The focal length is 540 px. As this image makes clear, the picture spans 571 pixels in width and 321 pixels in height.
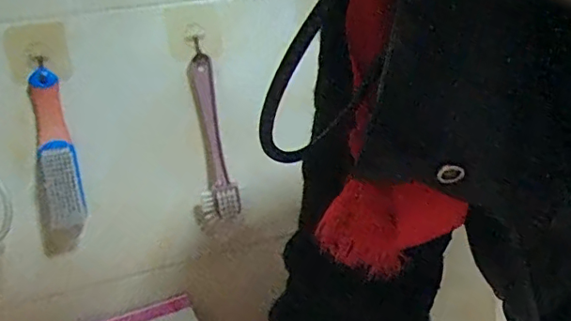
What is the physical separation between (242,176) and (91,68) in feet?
0.685

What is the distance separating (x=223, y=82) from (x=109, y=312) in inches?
12.13

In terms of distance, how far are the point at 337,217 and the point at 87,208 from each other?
0.423 metres

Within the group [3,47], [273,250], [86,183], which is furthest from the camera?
[273,250]

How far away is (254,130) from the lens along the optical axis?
0.650 m

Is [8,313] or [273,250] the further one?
[273,250]

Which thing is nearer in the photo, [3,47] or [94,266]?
[3,47]

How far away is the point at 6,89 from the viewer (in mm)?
574

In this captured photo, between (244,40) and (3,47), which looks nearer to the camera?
(3,47)

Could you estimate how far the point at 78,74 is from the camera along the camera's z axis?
1.912 feet

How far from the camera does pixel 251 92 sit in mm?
646

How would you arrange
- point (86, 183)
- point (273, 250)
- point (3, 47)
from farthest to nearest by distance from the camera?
point (273, 250) → point (86, 183) → point (3, 47)

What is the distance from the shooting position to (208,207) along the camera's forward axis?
639 mm

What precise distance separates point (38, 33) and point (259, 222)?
1.077ft

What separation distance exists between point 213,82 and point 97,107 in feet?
0.440

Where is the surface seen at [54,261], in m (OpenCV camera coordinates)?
(-0.255, 0.112, 0.595)

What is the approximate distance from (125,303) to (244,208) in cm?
18.9

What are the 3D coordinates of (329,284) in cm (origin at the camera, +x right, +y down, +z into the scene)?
(2.8, 8.0, 34.7)

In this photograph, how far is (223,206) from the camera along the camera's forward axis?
630mm

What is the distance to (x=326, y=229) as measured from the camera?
27.3 cm

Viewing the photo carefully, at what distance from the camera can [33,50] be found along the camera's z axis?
56.5 cm

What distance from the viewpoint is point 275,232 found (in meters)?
0.683

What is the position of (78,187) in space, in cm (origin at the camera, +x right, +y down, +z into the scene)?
(-22.8, 2.9, 59.3)
